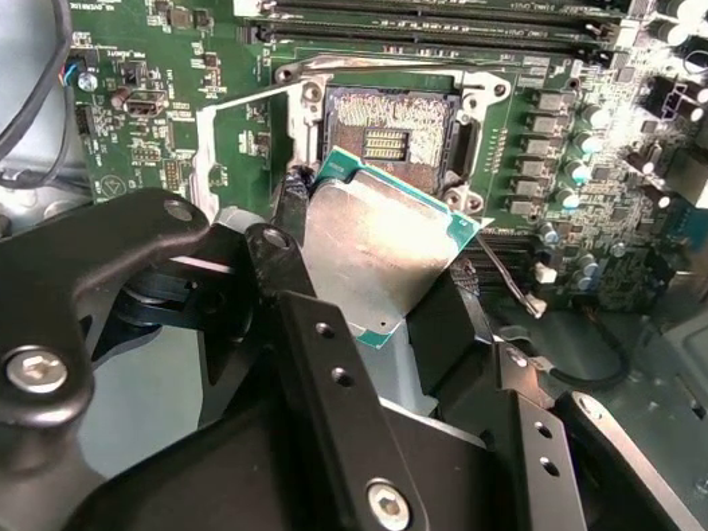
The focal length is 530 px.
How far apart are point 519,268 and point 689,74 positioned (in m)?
0.114

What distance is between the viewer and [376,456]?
70 mm

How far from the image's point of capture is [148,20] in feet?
0.716

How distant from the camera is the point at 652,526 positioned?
93mm

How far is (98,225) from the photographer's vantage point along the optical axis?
0.300ft

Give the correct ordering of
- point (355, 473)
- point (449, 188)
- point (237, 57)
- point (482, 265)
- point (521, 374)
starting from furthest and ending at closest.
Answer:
point (482, 265), point (449, 188), point (237, 57), point (521, 374), point (355, 473)

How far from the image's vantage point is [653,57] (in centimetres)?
23.3

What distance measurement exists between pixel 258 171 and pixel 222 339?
15.7 centimetres

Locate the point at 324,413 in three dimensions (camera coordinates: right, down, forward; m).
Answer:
(-0.004, 0.020, 0.072)

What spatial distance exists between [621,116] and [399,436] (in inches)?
8.69

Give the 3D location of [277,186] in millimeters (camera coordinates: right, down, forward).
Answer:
(-37, -38, 253)

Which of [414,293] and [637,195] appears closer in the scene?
[414,293]

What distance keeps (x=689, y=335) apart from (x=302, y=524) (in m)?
0.243

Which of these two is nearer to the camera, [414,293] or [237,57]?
[414,293]

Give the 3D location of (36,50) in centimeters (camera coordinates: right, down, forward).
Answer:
(-14.2, -9.7, 23.3)

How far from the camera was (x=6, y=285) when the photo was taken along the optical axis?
0.072m

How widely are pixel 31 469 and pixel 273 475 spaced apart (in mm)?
29

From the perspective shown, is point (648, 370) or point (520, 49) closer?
point (520, 49)

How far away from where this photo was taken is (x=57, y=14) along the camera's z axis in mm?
206

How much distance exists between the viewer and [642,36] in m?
0.229

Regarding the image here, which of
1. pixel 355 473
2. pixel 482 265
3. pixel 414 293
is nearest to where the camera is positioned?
pixel 355 473

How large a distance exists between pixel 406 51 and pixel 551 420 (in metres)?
0.175

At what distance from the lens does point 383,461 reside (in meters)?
0.069
